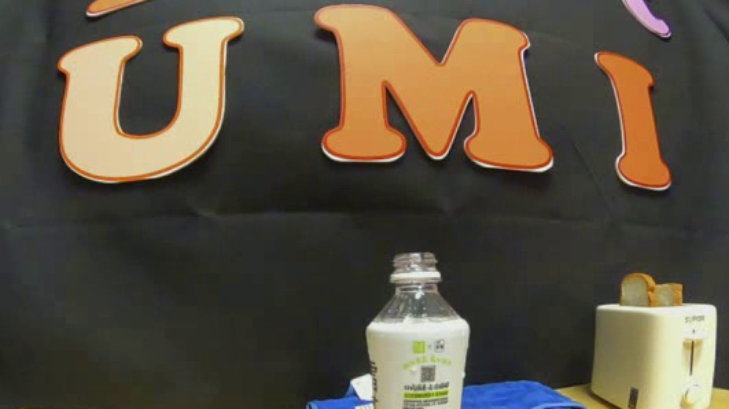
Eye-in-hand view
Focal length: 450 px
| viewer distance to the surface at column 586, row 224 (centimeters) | 71.2 |
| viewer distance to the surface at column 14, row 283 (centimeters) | 50.7 |
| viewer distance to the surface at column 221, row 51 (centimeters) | 64.5 |
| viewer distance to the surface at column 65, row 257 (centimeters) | 54.0 |
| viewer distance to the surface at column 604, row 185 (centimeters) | 73.0 |
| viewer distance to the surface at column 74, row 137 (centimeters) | 58.5 |
